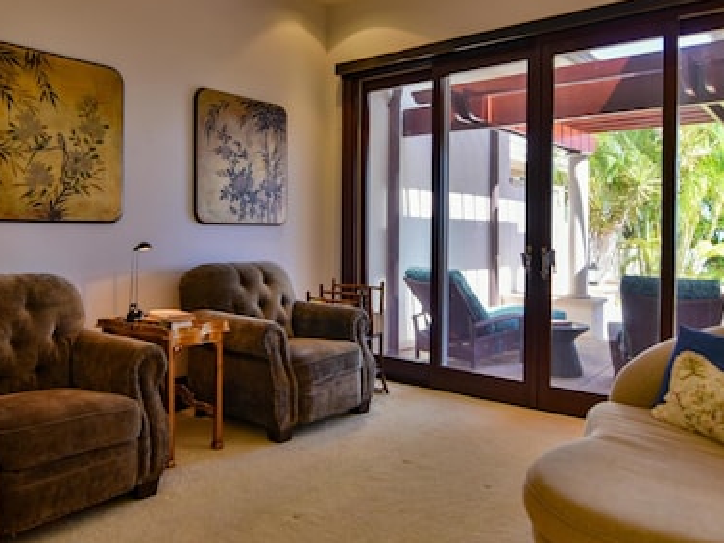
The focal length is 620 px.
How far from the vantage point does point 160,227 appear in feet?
12.4

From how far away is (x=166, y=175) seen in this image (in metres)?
3.79

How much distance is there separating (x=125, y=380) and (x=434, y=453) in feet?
5.52

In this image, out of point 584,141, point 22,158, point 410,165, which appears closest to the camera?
point 22,158

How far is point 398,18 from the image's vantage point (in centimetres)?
473

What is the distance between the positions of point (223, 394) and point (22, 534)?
1.50 m

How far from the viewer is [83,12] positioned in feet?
10.7

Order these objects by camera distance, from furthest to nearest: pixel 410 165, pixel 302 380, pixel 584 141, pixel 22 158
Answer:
1. pixel 410 165
2. pixel 584 141
3. pixel 302 380
4. pixel 22 158

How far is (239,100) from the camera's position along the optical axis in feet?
14.0

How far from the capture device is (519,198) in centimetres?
443

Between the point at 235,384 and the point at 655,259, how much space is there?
260 cm

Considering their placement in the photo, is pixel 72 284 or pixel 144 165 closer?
pixel 72 284

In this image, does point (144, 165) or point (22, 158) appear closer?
point (22, 158)

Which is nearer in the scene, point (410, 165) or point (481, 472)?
point (481, 472)

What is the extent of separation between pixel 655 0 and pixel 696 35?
30 cm

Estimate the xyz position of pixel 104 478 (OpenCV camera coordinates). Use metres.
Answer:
(-1.04, 0.84, 2.38)

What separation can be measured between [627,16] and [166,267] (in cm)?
318

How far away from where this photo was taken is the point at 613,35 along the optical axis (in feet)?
13.1

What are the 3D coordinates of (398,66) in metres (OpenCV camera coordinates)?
(0.26, -1.59, 4.81)

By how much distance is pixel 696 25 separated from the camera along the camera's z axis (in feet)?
12.5

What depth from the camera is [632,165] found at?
4044 millimetres

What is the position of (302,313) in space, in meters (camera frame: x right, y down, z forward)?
(-0.42, 0.29, 4.23)

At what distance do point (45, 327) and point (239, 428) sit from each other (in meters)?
1.38
